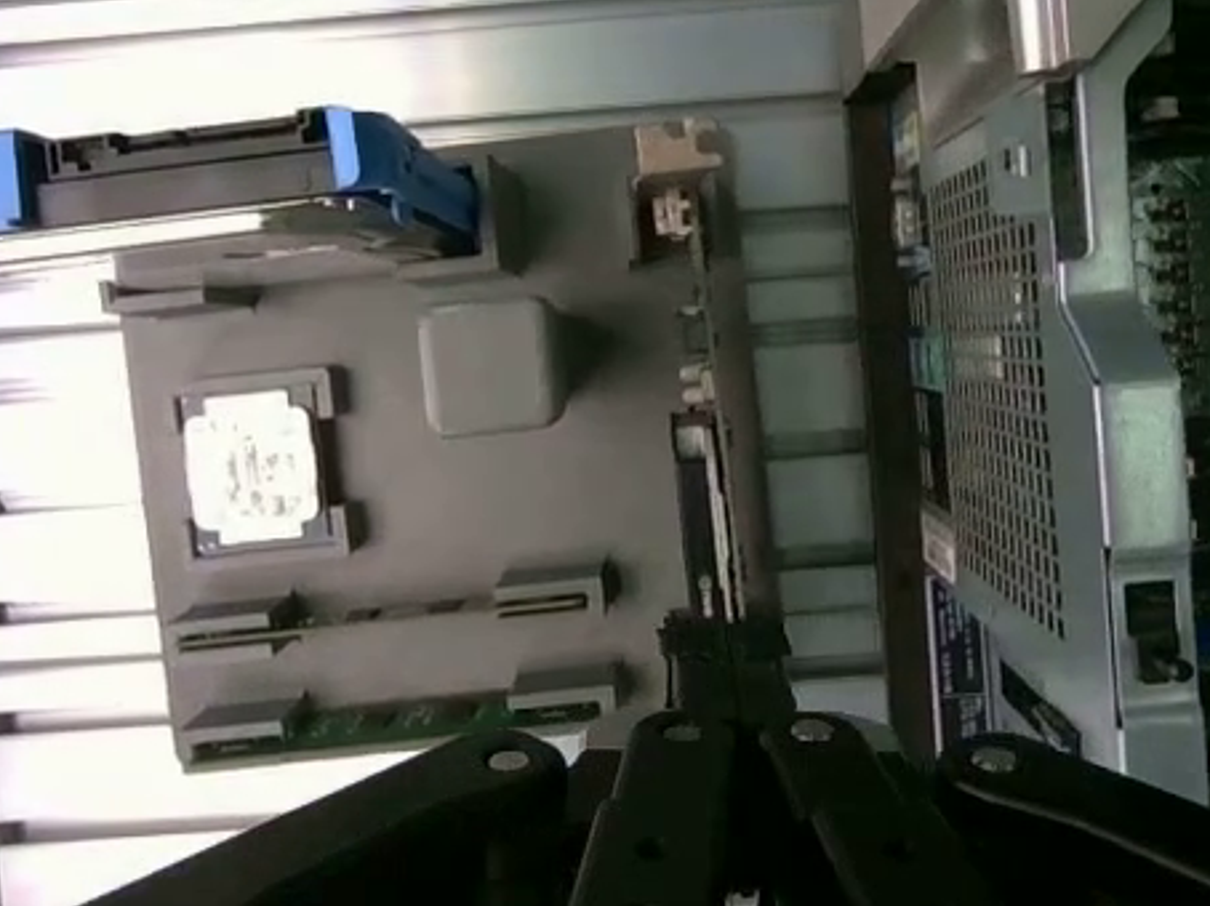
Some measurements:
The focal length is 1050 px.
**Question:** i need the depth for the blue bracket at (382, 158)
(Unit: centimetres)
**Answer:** 21.3 cm

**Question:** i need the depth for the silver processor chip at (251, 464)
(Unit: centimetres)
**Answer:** 34.8 cm

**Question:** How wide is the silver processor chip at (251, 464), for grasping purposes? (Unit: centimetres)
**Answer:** 4.4 cm

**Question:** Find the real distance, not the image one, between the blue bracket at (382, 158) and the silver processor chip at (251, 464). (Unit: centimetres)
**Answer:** 17.6 cm

